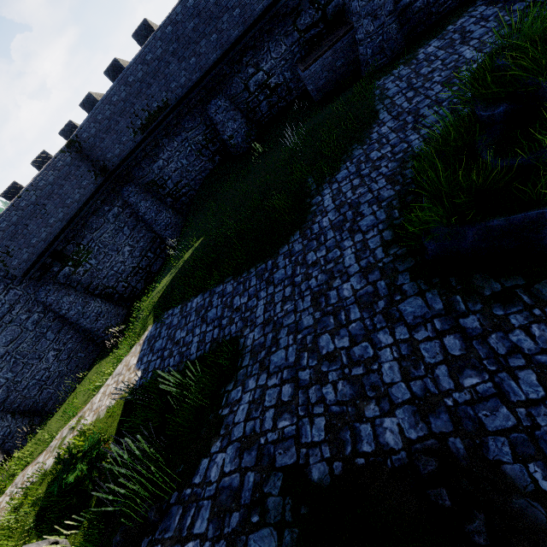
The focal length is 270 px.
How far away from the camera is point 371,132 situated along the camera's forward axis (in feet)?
30.4

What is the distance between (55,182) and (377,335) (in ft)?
65.4

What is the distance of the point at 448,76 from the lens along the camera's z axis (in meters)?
8.37

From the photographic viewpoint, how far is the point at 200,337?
8.76 metres

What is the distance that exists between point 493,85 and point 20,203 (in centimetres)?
2123

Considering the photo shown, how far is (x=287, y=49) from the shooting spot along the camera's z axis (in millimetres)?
14461

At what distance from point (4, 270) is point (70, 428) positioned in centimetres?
1129

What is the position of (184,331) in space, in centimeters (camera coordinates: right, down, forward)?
(-310, 200, 950)

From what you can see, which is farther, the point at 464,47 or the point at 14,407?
the point at 14,407

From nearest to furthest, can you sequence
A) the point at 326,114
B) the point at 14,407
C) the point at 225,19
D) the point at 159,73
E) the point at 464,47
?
the point at 464,47 → the point at 326,114 → the point at 225,19 → the point at 159,73 → the point at 14,407

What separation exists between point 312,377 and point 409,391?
5.18 ft

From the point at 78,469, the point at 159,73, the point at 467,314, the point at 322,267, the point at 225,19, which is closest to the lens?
the point at 467,314

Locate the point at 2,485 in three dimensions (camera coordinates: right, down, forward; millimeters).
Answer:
(-13638, 10708, 13789)

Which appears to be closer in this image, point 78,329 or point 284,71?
point 284,71

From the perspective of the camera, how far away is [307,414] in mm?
4434

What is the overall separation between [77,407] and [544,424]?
1795cm

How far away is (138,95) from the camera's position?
14953 millimetres

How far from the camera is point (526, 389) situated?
11.3 ft

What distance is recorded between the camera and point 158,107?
15430 mm

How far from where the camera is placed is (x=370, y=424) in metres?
3.94

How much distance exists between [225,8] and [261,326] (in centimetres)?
1506

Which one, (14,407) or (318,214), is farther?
(14,407)

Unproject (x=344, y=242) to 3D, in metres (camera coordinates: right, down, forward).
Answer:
(1.78, -0.79, 6.90)
